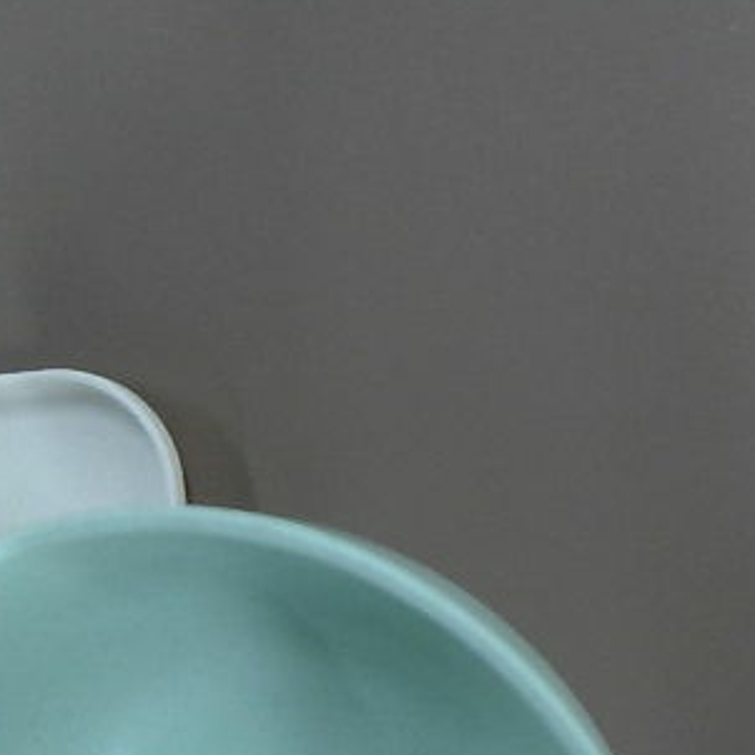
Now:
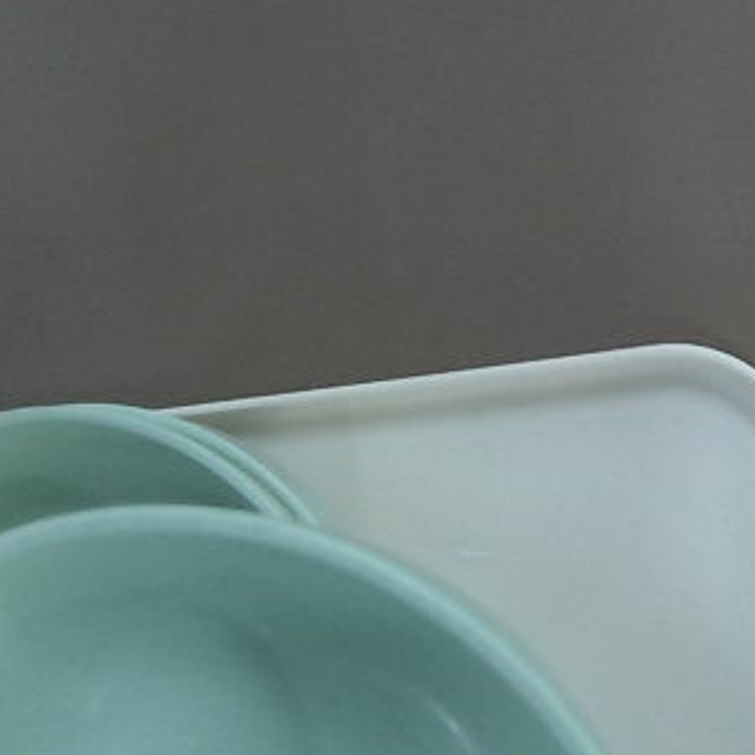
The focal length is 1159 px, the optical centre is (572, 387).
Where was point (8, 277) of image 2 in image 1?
out of view
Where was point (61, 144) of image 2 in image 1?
out of view
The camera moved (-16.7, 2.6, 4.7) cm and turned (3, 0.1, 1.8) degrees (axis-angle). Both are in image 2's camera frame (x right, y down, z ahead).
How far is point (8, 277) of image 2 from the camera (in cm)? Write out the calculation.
Match in image 1: out of view, so can't triangulate
Estimated depth ≈ 32.9 cm
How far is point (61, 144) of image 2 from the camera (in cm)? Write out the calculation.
Match in image 1: out of view, so can't triangulate
Estimated depth ≈ 32.5 cm
